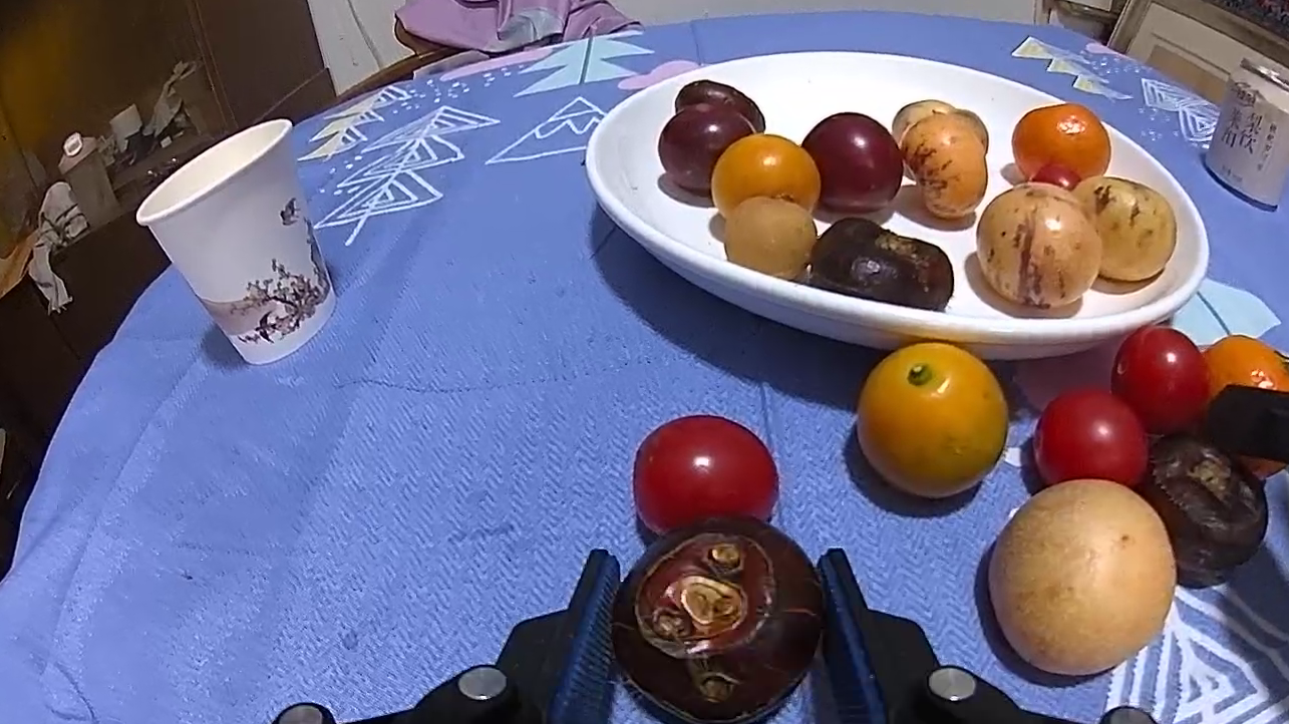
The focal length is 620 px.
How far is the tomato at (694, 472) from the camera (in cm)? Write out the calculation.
True size ~ 3.1 cm
Edges: (632, 480), (774, 462)
Size in pixels = sqrt((774 - 632)**2 + (480 - 462)**2) = 143 px
Depth = focal length * true size / size in pixels = 620 * 3.1 / 143 = 13.4 cm
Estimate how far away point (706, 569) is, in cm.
10.9
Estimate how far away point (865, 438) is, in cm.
14.2
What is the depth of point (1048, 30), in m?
0.493
